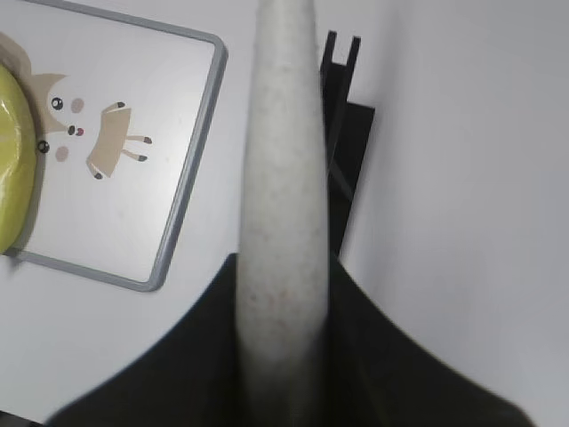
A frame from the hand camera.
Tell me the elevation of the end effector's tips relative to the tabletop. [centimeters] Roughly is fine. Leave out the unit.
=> 24
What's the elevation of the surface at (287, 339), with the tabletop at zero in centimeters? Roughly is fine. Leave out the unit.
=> 28
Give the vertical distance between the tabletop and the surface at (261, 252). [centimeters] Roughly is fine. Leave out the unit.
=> 28
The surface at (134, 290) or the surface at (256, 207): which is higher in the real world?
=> surface at (256, 207)
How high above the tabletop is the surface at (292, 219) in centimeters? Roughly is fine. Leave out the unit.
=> 28
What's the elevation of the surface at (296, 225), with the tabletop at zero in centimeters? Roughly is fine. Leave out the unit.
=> 28
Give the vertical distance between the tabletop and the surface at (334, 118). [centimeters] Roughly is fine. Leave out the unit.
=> 12
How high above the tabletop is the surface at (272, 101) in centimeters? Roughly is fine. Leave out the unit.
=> 27
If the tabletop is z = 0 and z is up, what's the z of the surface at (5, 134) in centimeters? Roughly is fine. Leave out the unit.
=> 3
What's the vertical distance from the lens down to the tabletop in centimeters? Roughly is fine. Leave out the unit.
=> 36
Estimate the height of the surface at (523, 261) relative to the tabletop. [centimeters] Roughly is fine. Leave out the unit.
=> 0
